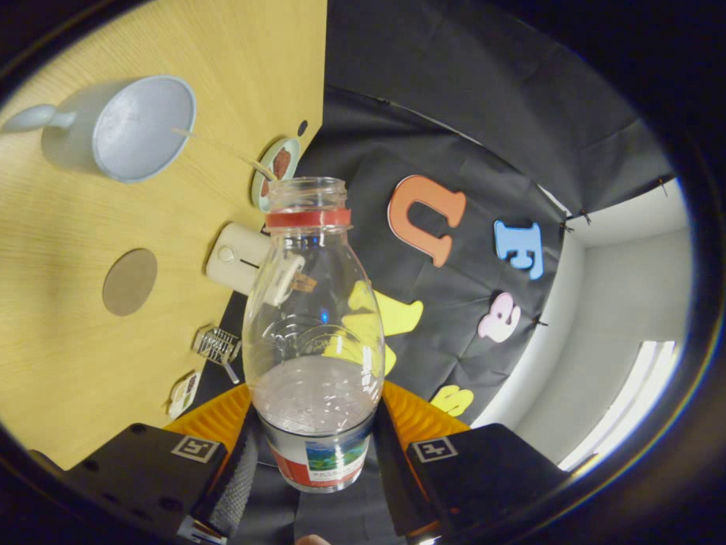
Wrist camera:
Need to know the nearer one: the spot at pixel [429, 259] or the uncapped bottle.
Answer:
uncapped bottle
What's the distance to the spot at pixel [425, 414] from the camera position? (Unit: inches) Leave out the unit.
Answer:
3.8
